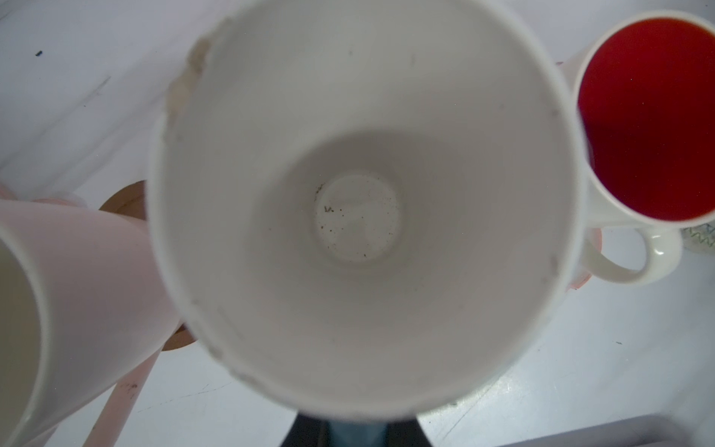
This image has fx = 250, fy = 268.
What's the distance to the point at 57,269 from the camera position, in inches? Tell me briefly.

Roughly 3.0 inches.

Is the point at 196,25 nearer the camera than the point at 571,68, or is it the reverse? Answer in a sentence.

The point at 571,68 is in front.

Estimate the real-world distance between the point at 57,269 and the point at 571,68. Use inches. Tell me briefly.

Roughly 8.0 inches in a straight line.

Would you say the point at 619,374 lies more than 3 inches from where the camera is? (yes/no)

Yes.

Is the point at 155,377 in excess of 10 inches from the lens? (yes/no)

No.

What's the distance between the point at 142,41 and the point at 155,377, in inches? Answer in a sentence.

I get 9.0 inches.

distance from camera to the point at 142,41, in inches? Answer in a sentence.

It's about 7.3 inches away.

